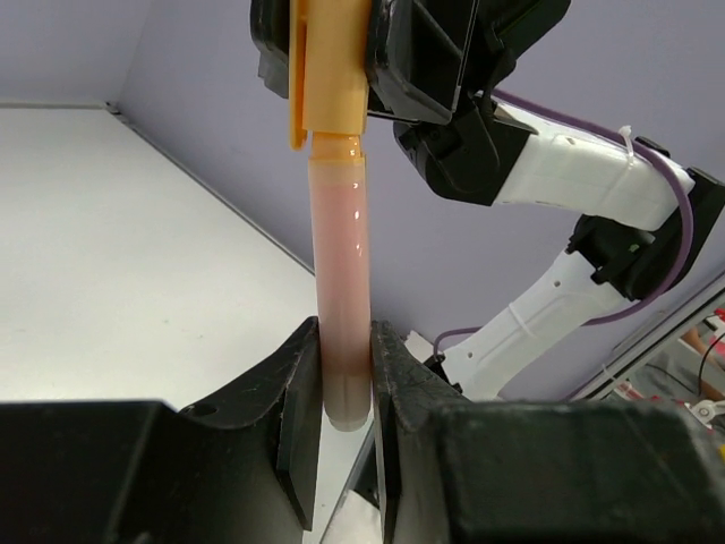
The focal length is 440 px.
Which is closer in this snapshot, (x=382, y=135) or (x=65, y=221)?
(x=65, y=221)

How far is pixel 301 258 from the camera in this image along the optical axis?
0.86 m

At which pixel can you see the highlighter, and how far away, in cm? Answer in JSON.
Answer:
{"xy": [340, 249], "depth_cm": 11.0}

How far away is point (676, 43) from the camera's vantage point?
23.38 inches

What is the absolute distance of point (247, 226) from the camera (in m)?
0.79

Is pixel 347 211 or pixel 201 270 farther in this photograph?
pixel 201 270

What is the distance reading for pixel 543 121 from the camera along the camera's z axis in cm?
31.1

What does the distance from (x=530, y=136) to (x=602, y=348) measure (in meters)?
0.61

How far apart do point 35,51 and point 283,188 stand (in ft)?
1.38

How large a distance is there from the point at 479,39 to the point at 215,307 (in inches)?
18.40

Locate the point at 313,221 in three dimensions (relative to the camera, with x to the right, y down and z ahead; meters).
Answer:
(-0.013, -0.014, 0.112)

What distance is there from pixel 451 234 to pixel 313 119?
0.69 m

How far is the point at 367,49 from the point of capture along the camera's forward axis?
9.6 centimetres

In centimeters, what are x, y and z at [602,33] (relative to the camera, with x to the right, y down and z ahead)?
(33.1, -34.3, 61.4)

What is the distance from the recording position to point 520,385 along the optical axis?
0.83 m

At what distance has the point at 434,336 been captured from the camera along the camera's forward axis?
839 millimetres

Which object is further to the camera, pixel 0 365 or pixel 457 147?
pixel 0 365

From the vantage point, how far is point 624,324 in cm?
73.9
